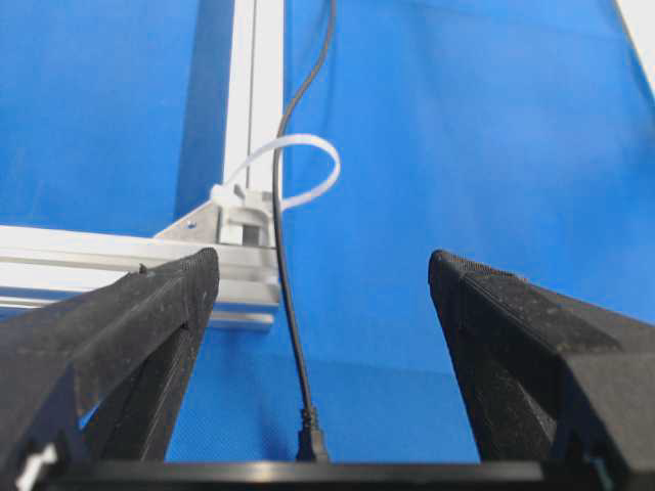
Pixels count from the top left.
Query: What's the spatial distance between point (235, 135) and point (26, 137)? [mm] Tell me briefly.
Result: 110 mm
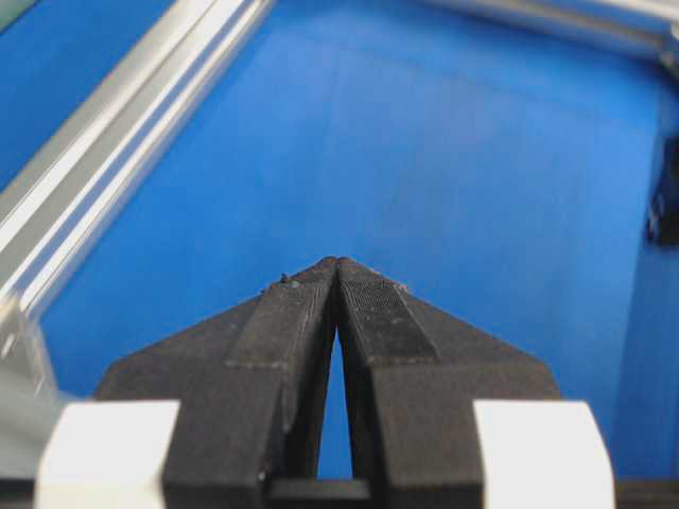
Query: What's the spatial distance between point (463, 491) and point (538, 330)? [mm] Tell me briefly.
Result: 213 mm
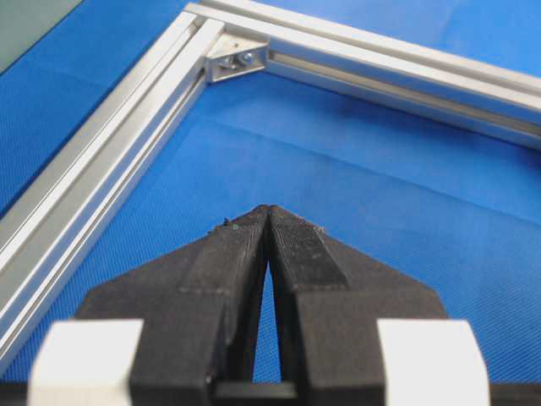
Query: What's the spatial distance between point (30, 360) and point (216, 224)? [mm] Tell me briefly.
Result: 101 mm
